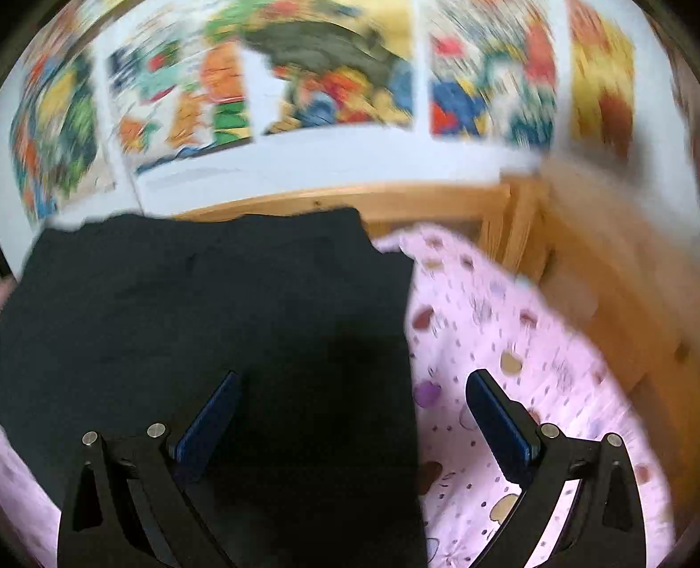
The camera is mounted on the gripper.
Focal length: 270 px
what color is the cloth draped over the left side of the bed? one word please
black

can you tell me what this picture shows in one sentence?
a gripper is reaching toward a bed with a wooden frame, a patterned pink sheet and a dark cloth on it, with colorful artwork on the wall behind.

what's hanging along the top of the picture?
those are colorful drawings or paintings stuck up on the wall.

Would the spot at <390, 229> be farther from the viewpoint than the pink sheet at <505, 350>? Return a boolean.
true

